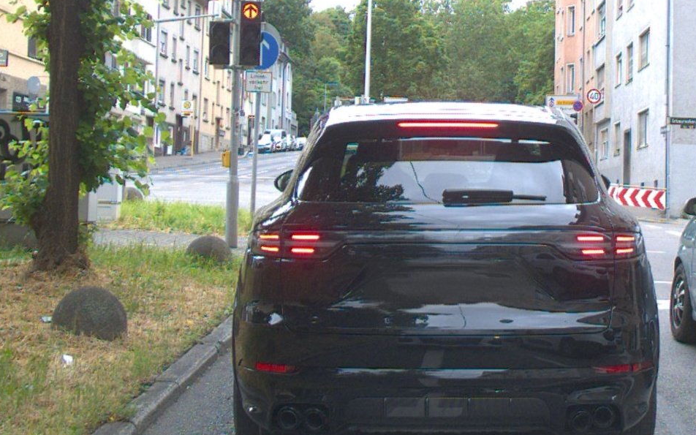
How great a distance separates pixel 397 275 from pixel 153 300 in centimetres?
528

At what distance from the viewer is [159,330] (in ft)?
28.0

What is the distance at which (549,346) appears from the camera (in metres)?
4.79

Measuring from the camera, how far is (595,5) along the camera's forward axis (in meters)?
52.9

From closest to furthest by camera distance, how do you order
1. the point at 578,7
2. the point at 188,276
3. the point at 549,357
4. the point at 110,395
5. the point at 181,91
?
1. the point at 549,357
2. the point at 110,395
3. the point at 188,276
4. the point at 578,7
5. the point at 181,91

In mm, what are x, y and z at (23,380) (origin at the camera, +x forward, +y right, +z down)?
(6556, -1720, 818)

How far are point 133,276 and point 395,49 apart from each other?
52.1 m

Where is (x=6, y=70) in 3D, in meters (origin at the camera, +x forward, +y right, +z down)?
(49.18, -13.81, -5.73)

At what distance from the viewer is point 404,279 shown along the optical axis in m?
4.87

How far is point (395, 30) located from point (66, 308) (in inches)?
2106

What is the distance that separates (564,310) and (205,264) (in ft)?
23.8

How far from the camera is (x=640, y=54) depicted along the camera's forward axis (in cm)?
4204

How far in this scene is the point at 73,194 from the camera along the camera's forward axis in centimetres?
1020

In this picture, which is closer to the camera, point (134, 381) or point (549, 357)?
point (549, 357)

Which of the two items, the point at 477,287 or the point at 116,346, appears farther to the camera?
the point at 116,346

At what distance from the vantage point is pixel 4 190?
10260mm

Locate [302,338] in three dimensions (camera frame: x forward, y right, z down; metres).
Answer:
(5.01, -0.18, 0.48)

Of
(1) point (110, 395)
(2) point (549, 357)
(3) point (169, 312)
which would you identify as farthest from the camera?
(3) point (169, 312)

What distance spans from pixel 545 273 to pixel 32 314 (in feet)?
15.6

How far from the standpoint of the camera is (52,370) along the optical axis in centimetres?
682

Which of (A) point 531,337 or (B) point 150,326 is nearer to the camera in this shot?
(A) point 531,337

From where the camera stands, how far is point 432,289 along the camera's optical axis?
4.91 m

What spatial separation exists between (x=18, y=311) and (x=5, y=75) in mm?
42516
